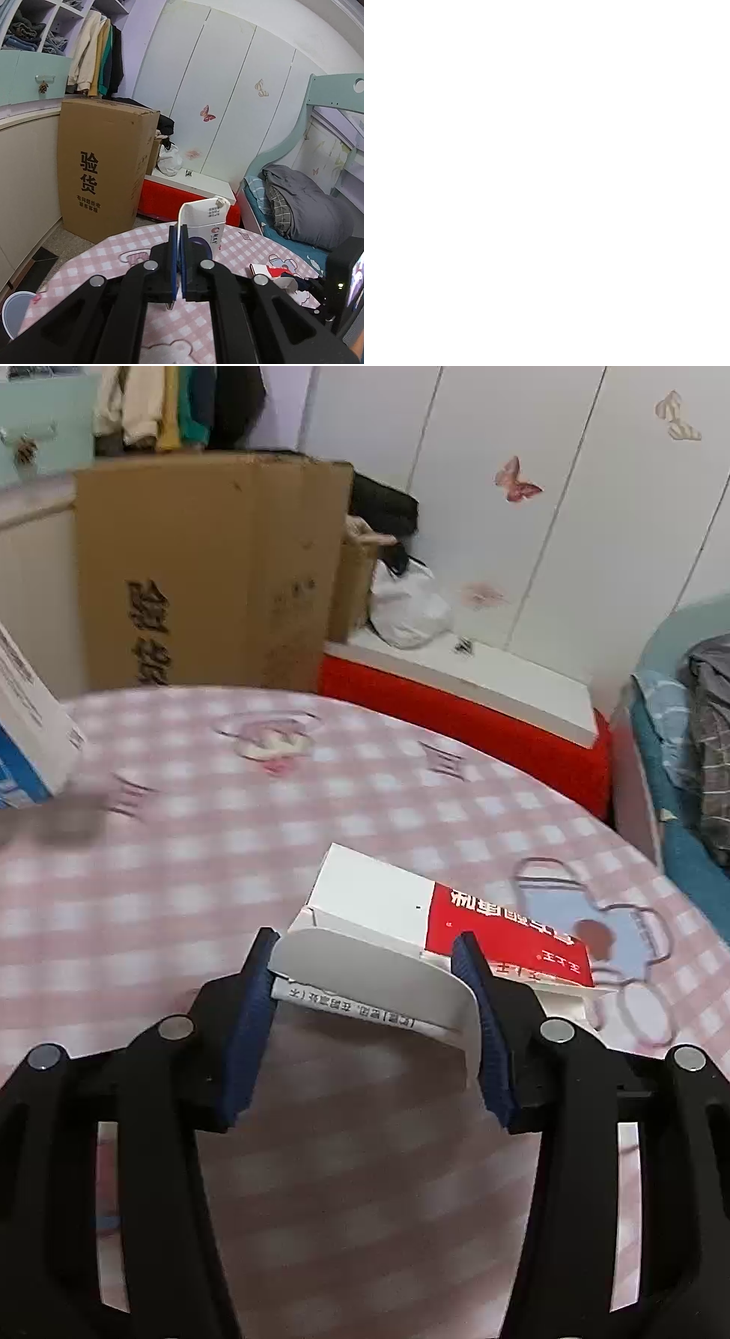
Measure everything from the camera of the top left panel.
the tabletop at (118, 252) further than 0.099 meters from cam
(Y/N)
Y
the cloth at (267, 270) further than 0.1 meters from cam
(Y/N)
Y
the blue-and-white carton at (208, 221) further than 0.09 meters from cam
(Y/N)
Y
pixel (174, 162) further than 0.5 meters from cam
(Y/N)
Y
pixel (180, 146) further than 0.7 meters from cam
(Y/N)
Y
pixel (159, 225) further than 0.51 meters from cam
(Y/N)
N
